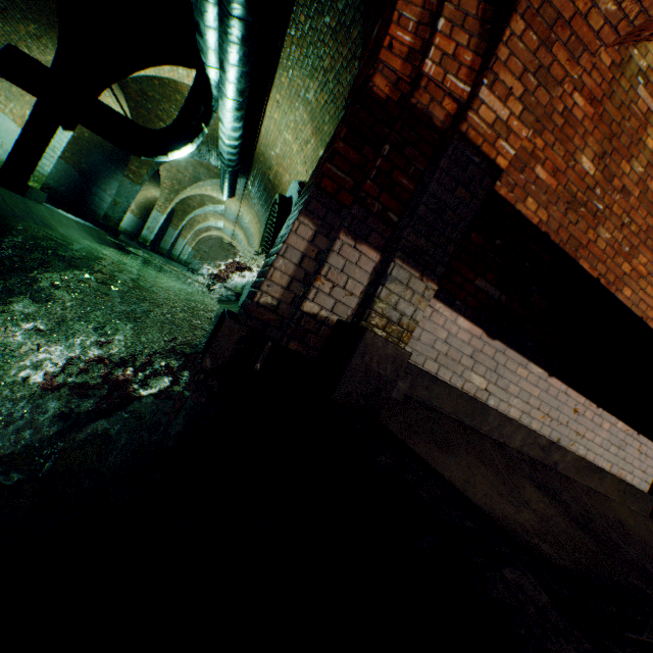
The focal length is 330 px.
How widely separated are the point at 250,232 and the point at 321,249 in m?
19.0

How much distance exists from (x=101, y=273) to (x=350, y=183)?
470 cm

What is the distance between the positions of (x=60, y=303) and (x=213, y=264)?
3444 centimetres

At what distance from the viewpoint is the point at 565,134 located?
2852 millimetres

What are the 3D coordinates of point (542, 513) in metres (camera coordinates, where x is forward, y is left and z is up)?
(2.24, -1.48, -1.28)

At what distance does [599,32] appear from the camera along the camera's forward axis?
7.63 feet

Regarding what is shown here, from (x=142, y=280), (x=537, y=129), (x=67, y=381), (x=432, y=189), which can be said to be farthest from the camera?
(x=142, y=280)

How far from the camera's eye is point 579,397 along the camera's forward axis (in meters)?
3.33

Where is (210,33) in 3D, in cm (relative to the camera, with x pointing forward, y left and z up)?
(529, 188, 476)

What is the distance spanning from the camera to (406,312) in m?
2.38

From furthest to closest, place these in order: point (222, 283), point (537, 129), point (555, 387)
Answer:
point (222, 283) → point (555, 387) → point (537, 129)

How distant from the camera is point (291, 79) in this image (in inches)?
242

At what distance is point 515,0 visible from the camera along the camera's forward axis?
2199mm

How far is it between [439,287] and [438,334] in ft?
1.27

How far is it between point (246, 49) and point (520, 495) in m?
6.34

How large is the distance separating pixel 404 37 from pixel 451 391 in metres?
2.67

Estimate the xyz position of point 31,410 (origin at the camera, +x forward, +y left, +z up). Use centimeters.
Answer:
(102, 92, -26)

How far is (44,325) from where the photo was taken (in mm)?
2072

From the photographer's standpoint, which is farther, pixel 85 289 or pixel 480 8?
pixel 85 289

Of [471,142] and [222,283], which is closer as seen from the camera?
[471,142]

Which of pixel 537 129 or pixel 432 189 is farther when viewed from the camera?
pixel 537 129

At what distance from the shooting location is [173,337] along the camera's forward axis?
112 inches

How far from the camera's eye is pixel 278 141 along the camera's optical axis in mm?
8453
